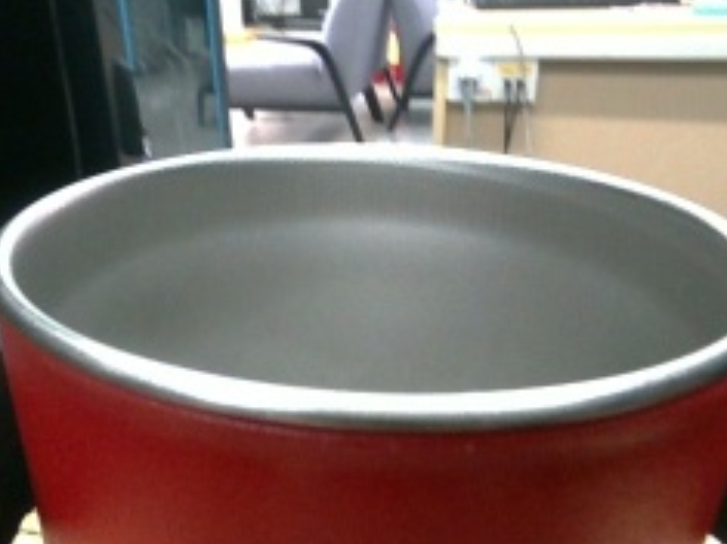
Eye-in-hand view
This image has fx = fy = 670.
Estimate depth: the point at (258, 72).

Approx. 10.6 ft.

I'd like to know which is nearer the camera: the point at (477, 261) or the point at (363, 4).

The point at (477, 261).

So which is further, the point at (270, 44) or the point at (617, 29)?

The point at (270, 44).

